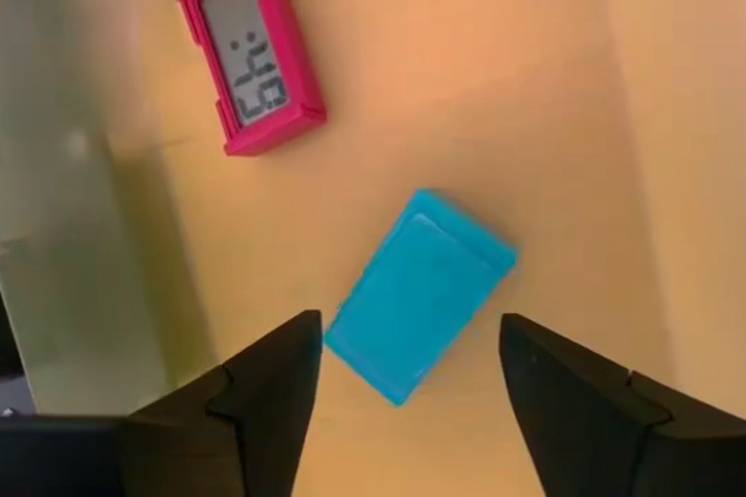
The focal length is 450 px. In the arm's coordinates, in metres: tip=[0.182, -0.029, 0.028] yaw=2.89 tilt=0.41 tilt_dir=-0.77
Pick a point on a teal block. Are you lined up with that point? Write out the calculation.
Teal block: at (420, 298)
Going straight down, the gripper lands at: (432, 305)
Offset right in the picture ≈ -0.004 m
Offset up in the picture ≈ 0.002 m
Picture right, in the arm's axes = (cos(yaw), sin(yaw)) = (cos(2.89), sin(2.89)) = (-0.969, 0.249)
Picture up, in the arm's axes = (-sin(yaw), cos(yaw)) = (-0.249, -0.969)
Move = offset right × picture right + offset up × picture up = -0.004 × (-0.969, 0.249) + 0.002 × (-0.249, -0.969) = (0.003, -0.003) m
Target = tip + move = (0.182, -0.029) + (0.003, -0.003) = (0.185, -0.032) m
Distance to move = √(0.003² + (-0.003)²) = 0.004 m
Lined up (within 0.02 m)? 0.004 < 0.02, so yes
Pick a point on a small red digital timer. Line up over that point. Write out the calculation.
Small red digital timer: at (253, 69)
Going straight down, the gripper lands at: (432, 305)
Offset right in the picture ≈ -0.062 m
Offset up in the picture ≈ 0.074 m
Picture right, in the arm's axes = (cos(yaw), sin(yaw)) = (cos(2.89), sin(2.89)) = (-0.969, 0.249)
Picture up, in the arm's axes = (-sin(yaw), cos(yaw)) = (-0.249, -0.969)
Move = offset right × picture right + offset up × picture up = -0.062 × (-0.969, 0.249) + 0.074 × (-0.249, -0.969) = (0.042, -0.087) m
Target = tip + move = (0.182, -0.029) + (0.042, -0.087) = (0.224, -0.116) m
Distance to move = √(0.042² + (-0.087)²) = 0.097 m
Lined up to begin with (within 0.02 m)? 0.097 ≥ 0.02, so no
